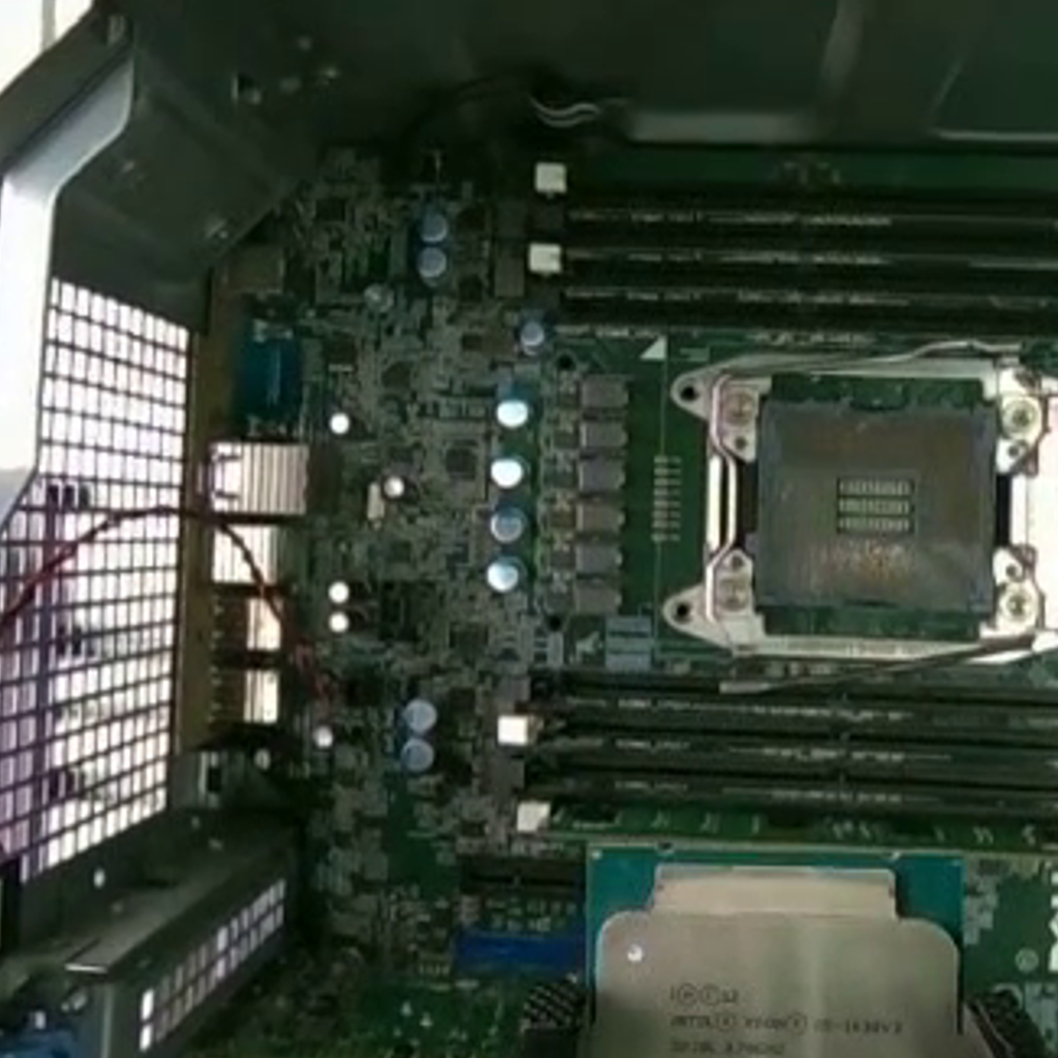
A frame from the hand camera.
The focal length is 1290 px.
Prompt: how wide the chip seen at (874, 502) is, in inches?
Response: Around 2.3 inches, I'd say.

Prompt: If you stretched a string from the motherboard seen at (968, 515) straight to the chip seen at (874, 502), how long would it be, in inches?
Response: Somewhere around 0.9 inches.

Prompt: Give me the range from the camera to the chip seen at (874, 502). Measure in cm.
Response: The camera is 32.1 centimeters from the chip seen at (874, 502).

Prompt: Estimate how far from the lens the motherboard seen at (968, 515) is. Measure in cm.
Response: Estimated at 31.8 centimeters.

